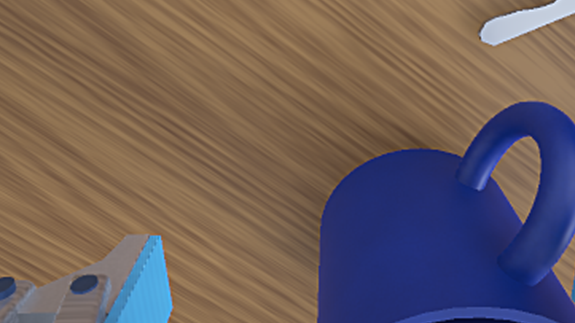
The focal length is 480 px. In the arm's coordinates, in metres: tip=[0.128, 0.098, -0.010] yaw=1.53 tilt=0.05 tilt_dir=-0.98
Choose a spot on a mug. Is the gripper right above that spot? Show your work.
Mug: pixel (448, 264)
Going straight down, the gripper lands at: (353, 128)
Offset right in the image ≈ 0.019 m
Offset up in the image ≈ -0.008 m
Image right, in the arm's axes = (cos(yaw), sin(yaw)) = (cos(1.53), sin(1.53)) = (0.041, 0.999)
Image up, in the arm's axes = (-sin(yaw), cos(yaw)) = (-0.999, 0.041)
Move = offset right * image right + offset up * image up = 0.019 * (0.041, 0.999) + (-0.008) * (-0.999, 0.041) = (0.009, 0.019) m
Goal = tip + move = (0.128, 0.098) + (0.009, 0.019) = (0.137, 0.117) m
Length of the move = sqrt(0.009^2 + 0.019^2) = 0.021 m
Lined up (within 0.02 m)? 0.021 >= 0.02, so no
